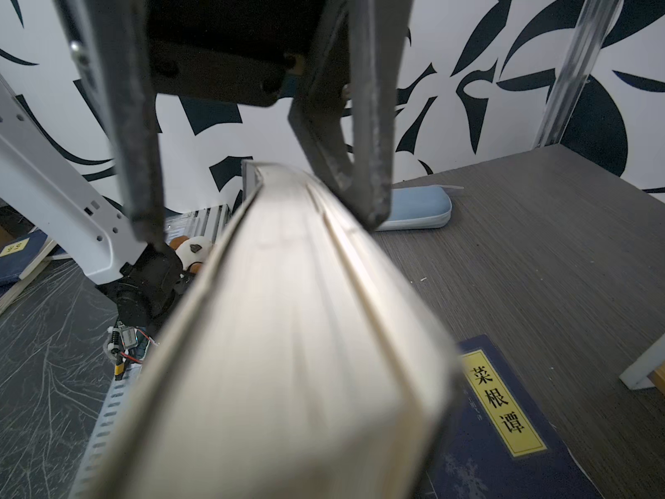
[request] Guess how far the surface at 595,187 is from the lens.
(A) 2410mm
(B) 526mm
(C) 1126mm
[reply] B
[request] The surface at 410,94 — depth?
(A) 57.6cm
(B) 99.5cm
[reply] A
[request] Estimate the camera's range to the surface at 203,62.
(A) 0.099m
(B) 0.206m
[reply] A
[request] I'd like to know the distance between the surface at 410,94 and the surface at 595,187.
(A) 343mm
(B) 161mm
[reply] A
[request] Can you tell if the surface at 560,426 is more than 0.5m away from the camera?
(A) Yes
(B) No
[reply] B
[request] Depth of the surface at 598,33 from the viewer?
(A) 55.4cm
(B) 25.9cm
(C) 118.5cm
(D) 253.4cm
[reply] A
